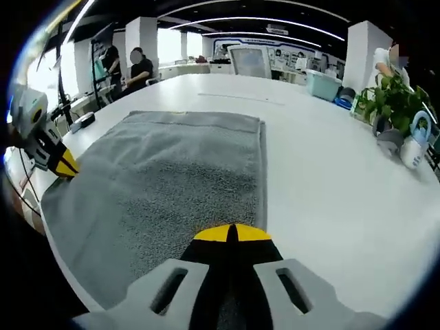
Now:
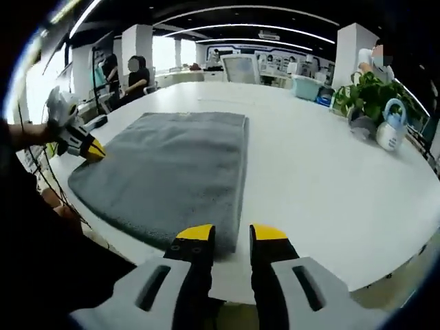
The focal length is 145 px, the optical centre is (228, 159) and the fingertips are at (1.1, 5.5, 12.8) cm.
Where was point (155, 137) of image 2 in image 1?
[136, 148]
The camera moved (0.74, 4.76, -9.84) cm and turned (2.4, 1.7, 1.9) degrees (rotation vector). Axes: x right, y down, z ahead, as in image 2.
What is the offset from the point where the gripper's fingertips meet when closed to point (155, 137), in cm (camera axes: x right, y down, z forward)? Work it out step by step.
In image 1: (136, 148)
Lens distortion: too large to triangulate
Estimated depth ≈ 28.9 cm
Right of the camera ≈ -16.1 cm
Down from the camera ≈ -5.0 cm
Offset = (right, down, depth) - fingertips = (-16.1, -5.0, 28.9) - (1.1, 5.5, 12.8) = (-17.2, -10.5, 16.1) cm
If I closed now, would that point be between the fingertips? no
